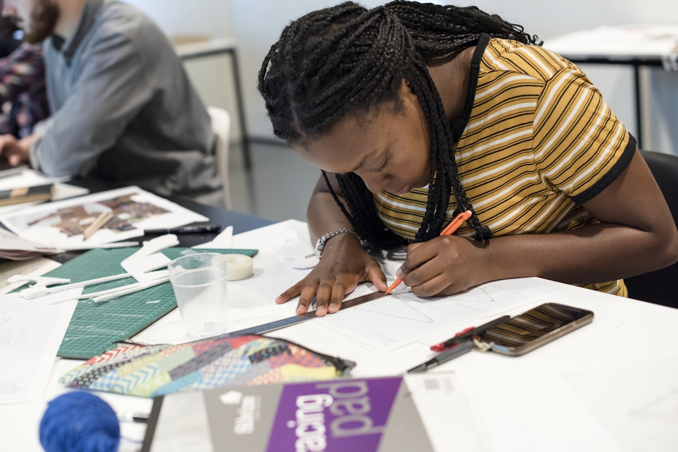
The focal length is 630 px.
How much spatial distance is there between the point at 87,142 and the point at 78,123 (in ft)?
0.24

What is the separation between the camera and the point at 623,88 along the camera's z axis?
325 centimetres

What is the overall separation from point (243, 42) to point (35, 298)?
15.5ft

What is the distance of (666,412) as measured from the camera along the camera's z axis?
65cm

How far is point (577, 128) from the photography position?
98cm

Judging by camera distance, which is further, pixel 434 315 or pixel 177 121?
pixel 177 121

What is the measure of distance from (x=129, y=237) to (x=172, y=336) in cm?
61

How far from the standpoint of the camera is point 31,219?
1.73 m

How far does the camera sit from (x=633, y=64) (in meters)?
2.57

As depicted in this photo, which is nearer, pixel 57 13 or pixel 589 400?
pixel 589 400

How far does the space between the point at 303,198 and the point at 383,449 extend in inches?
138

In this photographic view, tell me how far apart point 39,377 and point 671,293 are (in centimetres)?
111

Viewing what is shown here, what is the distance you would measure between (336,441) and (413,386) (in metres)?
0.12

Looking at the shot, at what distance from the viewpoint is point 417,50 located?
1032 mm

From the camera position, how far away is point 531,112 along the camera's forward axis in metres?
1.02

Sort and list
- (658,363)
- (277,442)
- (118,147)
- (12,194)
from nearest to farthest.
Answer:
(277,442) → (658,363) → (12,194) → (118,147)

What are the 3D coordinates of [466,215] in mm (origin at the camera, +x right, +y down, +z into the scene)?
(211, -17, 1041)

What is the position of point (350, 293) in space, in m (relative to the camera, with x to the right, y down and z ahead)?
(0.02, 0.12, 1.07)

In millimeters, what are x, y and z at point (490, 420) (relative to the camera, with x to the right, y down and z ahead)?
(161, 208, 669)

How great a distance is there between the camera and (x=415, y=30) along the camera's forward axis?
109cm

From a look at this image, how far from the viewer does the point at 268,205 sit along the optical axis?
4031 millimetres

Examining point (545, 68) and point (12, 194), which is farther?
point (12, 194)

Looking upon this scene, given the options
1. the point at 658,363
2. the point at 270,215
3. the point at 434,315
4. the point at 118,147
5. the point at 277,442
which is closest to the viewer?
the point at 277,442
